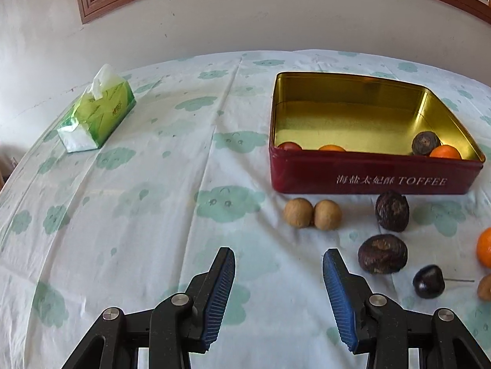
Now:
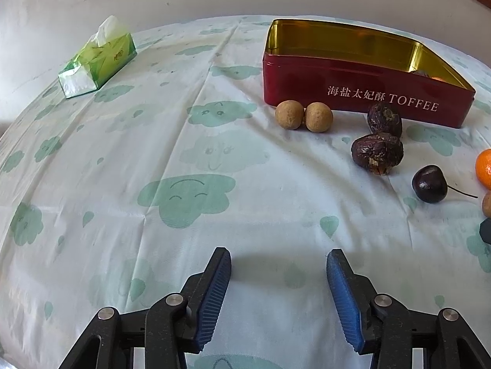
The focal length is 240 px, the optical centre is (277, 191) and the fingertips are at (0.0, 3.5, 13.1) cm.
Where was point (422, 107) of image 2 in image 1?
[430, 184]
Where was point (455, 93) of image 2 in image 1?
[464, 168]
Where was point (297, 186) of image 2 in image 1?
[307, 300]
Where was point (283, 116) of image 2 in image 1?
[292, 220]
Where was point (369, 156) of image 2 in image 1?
[374, 267]
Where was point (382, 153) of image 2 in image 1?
[386, 266]
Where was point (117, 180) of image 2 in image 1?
[135, 282]
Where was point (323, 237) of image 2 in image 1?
[328, 344]
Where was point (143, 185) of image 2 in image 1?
[163, 290]
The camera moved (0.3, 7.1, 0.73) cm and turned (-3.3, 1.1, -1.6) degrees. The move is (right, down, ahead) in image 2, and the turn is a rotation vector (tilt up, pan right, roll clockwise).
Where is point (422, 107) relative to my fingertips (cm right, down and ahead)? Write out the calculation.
Same point in image 1: (430, 184)
Lens distortion: too large to triangulate
Depth ≈ 20.2 cm
Right of the camera ≈ 14.7 cm
Down from the camera ≈ -8.5 cm
From the fingertips = (right, down, depth) - fingertips = (14.7, -8.5, 20.2) - (0.0, 3.5, 13.1) = (14.7, -12.0, 7.1) cm
Would closing now pinch that exact spot? no
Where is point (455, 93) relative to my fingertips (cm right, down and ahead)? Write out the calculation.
Same point in image 1: (464, 168)
Lens distortion: too large to triangulate
Depth ≈ 18.3 cm
Right of the camera ≈ 18.4 cm
Down from the camera ≈ -10.1 cm
From the fingertips = (right, down, depth) - fingertips = (18.4, -10.1, 18.3) - (0.0, 3.5, 13.1) = (18.4, -13.6, 5.2) cm
Would closing now pinch that exact spot? no
